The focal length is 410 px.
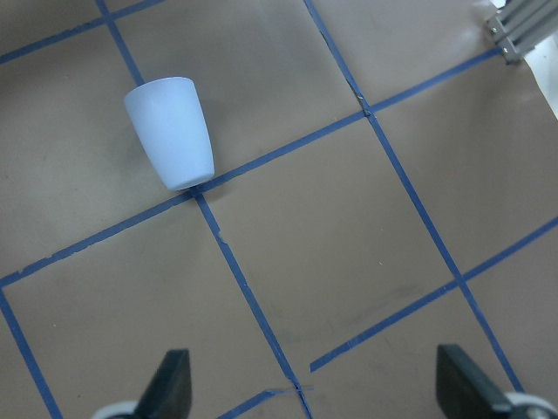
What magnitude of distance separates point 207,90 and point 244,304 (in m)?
0.262

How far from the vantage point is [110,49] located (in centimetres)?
49.0

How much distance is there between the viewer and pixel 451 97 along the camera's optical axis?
1.751 feet

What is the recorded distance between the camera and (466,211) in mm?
515

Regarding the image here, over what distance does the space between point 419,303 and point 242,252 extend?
0.223 meters

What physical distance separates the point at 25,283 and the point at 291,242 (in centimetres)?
30.0

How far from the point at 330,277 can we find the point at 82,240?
0.945ft

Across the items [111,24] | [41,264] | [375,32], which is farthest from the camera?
[375,32]

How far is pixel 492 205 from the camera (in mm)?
520

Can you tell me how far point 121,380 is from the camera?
443 millimetres

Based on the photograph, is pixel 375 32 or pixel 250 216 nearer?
pixel 250 216

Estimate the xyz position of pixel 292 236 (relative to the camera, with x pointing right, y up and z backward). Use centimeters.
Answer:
(1.5, -3.1, -48.5)

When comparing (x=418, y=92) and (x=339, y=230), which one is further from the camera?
(x=418, y=92)

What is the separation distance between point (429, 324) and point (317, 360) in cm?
14.3

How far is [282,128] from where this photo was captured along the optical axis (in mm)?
501

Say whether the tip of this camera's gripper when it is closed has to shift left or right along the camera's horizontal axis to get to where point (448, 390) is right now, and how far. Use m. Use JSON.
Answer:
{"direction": "right", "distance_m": 0.044}

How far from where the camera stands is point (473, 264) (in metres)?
0.506

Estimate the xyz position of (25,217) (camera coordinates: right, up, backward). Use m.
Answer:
(-0.286, -0.008, -0.454)

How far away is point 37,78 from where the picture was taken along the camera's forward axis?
0.476m

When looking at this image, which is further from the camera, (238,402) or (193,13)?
(193,13)

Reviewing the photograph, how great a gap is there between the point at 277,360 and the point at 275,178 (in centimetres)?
21.3

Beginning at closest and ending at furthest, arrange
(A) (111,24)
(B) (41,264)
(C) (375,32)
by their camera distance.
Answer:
(B) (41,264)
(A) (111,24)
(C) (375,32)

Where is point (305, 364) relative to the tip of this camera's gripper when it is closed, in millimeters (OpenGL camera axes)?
(17, -119, -307)

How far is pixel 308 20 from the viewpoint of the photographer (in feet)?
1.722

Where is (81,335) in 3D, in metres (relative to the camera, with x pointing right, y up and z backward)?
(-0.218, -0.137, -0.444)

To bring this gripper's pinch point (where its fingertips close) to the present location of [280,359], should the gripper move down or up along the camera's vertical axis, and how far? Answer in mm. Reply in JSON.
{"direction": "down", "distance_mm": 113}

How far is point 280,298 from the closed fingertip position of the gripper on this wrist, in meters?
0.317
